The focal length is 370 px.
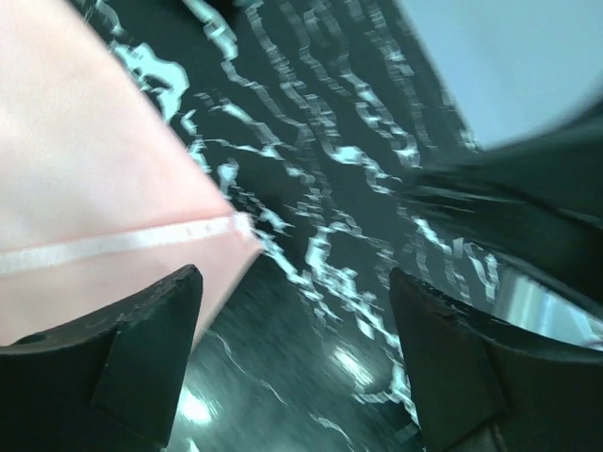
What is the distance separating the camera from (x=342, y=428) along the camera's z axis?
0.777 feet

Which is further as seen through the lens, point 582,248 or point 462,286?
point 462,286

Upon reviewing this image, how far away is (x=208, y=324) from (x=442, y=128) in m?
0.298

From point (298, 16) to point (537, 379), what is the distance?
271 mm

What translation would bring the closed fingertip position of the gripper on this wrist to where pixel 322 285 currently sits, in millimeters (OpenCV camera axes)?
(15, 18, 93)

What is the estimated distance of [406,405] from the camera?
279mm

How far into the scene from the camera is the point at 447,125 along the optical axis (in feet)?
1.219

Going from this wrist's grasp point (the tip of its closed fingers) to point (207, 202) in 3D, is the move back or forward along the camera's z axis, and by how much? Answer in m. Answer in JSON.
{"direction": "forward", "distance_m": 0.040}

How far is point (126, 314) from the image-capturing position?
92 millimetres

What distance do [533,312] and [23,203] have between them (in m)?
0.501

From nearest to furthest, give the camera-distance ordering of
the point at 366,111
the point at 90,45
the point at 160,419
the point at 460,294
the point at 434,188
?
the point at 160,419
the point at 434,188
the point at 90,45
the point at 366,111
the point at 460,294

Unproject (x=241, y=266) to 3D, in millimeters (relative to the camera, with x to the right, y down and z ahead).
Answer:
(-33, 20, 198)

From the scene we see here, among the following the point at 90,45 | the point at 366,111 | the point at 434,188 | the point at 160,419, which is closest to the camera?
the point at 160,419

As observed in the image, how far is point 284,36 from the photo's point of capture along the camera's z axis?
250 mm

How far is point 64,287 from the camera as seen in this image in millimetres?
142

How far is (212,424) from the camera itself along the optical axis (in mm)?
185

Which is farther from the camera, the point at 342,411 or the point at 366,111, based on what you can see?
the point at 366,111

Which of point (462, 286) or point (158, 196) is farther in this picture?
point (462, 286)

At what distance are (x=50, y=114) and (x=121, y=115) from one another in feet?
0.093

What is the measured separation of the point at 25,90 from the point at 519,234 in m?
0.197

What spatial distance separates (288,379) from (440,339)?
0.450 feet

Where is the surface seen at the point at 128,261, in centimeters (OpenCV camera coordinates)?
(-7.5, 1.4, 15.7)

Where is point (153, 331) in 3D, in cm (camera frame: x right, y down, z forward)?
(-4.1, 2.8, 9.9)

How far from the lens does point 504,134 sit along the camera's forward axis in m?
0.421

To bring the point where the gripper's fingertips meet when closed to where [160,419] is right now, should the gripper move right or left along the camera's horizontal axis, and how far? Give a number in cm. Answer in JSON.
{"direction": "left", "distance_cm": 3.9}

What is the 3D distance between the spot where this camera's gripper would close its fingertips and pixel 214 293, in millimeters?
57

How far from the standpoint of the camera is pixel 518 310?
0.420 m
